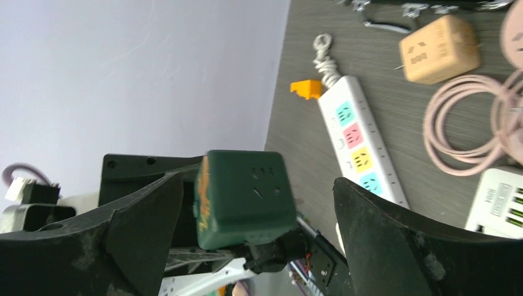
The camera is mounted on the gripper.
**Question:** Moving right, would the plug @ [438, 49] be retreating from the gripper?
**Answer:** Yes.

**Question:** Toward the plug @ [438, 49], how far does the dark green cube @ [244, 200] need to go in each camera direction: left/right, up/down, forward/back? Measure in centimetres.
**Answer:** right: 20.4, up: 14.1 and forward: 12.6

